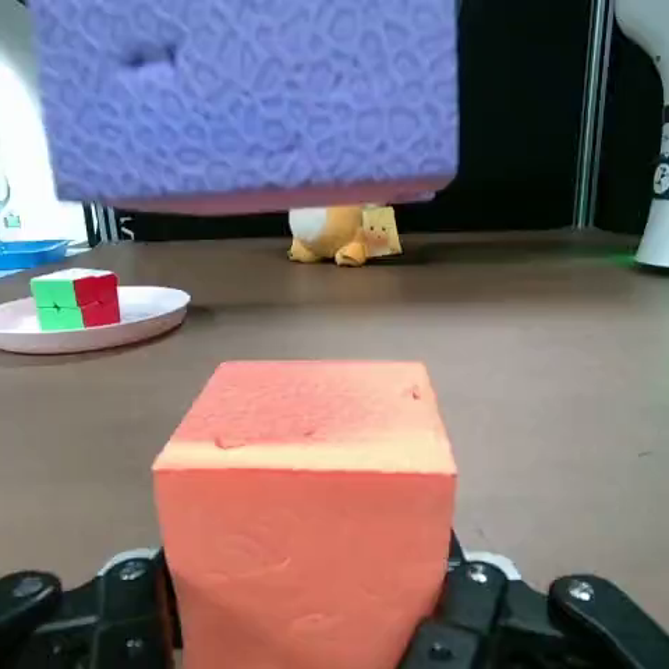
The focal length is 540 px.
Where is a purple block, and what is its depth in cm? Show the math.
Location: (245, 96)
Endpoints: (42, 108), (457, 108)
Span in pixels = 457 - 42 = 415 px
Physical span ≈ 6.0 cm
Distance from the camera = focal length · physical span / span in pixels = 540 · 6.0 / 415 = 7.8 cm
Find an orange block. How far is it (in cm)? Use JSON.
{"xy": [307, 489], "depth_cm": 10.8}
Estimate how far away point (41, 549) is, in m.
0.199
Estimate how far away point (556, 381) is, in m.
0.350
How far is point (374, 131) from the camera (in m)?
0.079
